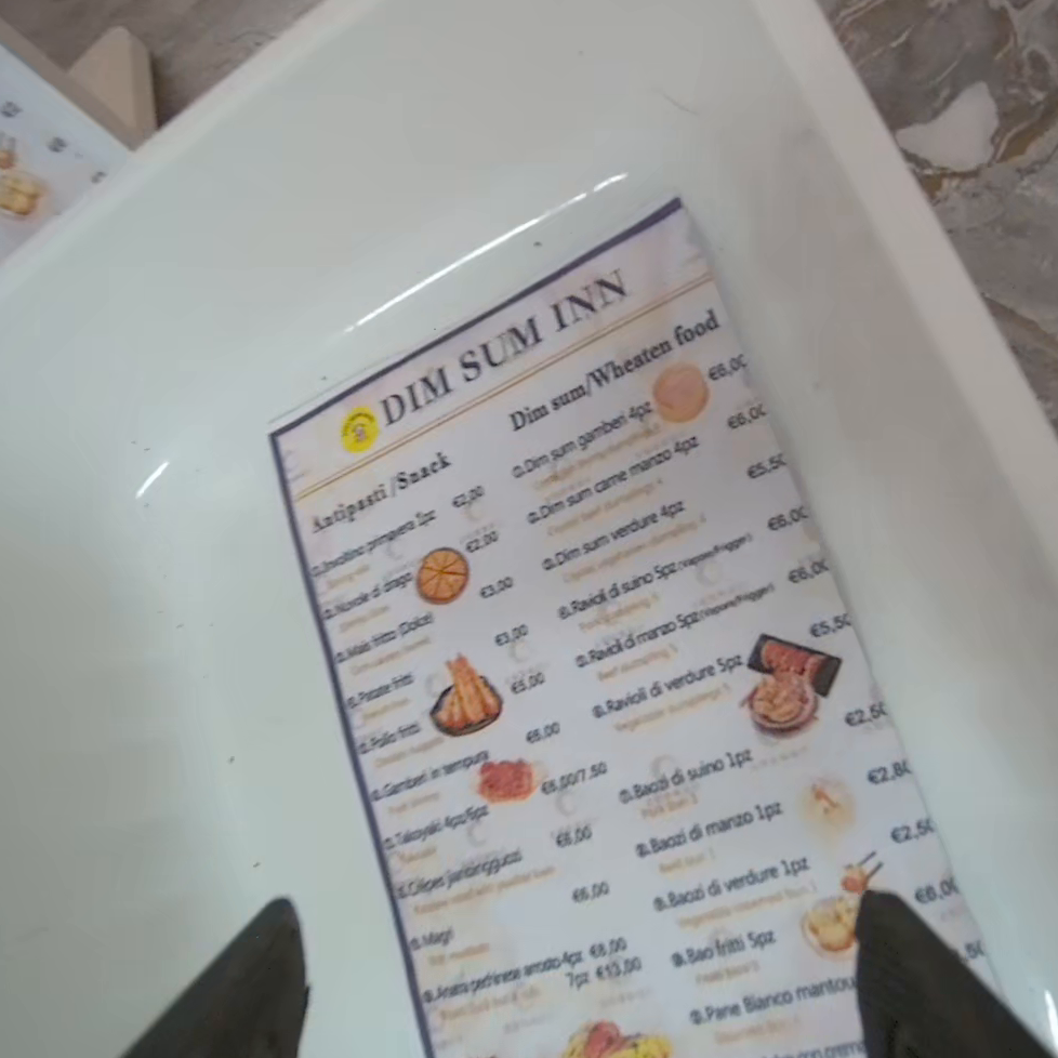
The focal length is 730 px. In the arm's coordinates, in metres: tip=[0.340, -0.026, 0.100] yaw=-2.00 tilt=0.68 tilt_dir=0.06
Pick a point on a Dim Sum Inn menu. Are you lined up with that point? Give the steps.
Dim Sum Inn menu: pixel (639, 790)
Going straight down, the gripper lands at: (717, 799)
Error right in the picture ≈ -0.020 m
Error up in the picture ≈ 0.001 m
Picture right, in the arm's axes = (cos(yaw), sin(yaw)) = (cos(-2.00), sin(-2.00)) = (-0.416, -0.909)
Picture up, in the arm's axes = (-sin(yaw), cos(yaw)) = (0.909, -0.416)
Move = error right × picture right + error up × picture up = -0.020 × (-0.416, -0.909) + 0.001 × (0.909, -0.416) = (0.009, 0.018) m
Goal = tip + move = (0.340, -0.026) + (0.009, 0.018) = (0.349, -0.008) m
Distance to move = √(0.009² + 0.018²) = 0.02012 m
Lined up (within 0.02 m)? 0.02012 ≥ 0.02, so no
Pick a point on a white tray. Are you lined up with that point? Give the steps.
White tray: pixel (581, 55)
Going straight down, the gripper lands at: (717, 799)
Error right in the picture ≈ -0.019 m
Error up in the picture ≈ 0.151 m
Picture right, in the arm's axes = (cos(yaw), sin(yaw)) = (cos(-2.00), sin(-2.00)) = (-0.416, -0.909)
Picture up, in the arm's axes = (-sin(yaw), cos(yaw)) = (0.909, -0.416)
Move = error right × picture right + error up × picture up = -0.019 × (-0.416, -0.909) + 0.151 × (0.909, -0.416) = (0.145, -0.046) m
Goal = tip + move = (0.340, -0.026) + (0.145, -0.046) = (0.485, -0.072) m
Distance to move = √(0.145² + (-0.046)²) = 0.152 m
Lined up (within 0.02 m)? 0.152 ≥ 0.02, so no
